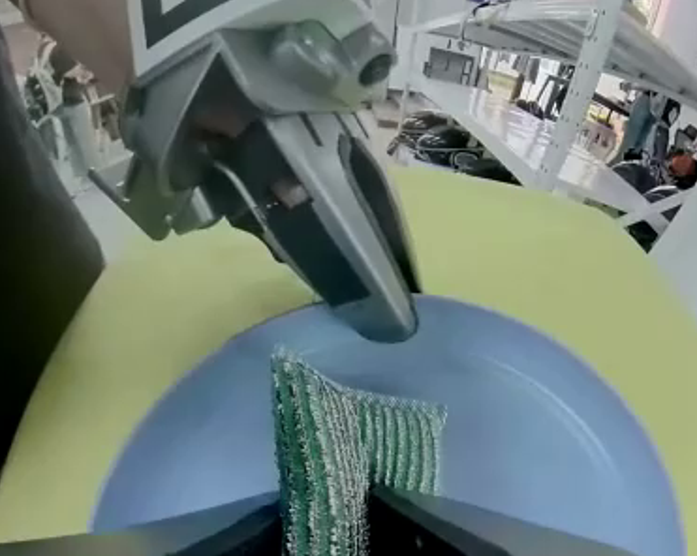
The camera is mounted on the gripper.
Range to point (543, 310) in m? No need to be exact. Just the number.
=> 0.21
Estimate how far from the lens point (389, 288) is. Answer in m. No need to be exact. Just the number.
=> 0.12
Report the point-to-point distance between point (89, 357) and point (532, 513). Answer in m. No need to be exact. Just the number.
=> 0.30
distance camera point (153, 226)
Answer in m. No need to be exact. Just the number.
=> 0.13
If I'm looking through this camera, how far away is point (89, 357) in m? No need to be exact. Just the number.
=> 0.16
